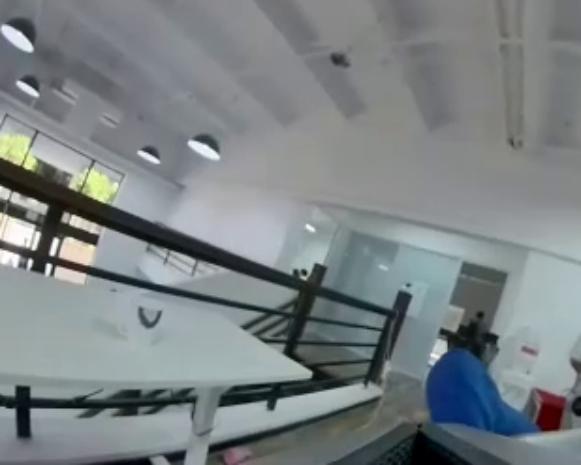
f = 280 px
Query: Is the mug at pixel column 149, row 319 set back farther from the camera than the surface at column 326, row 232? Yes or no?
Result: No
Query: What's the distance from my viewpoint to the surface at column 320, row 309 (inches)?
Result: 188.8 in
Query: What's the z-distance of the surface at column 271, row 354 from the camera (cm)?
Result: 100.1 cm
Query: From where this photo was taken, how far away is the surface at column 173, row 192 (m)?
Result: 8.312 m
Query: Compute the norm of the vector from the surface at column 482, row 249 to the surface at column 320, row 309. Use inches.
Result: 120.3 in
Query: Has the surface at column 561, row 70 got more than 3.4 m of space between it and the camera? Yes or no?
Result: No
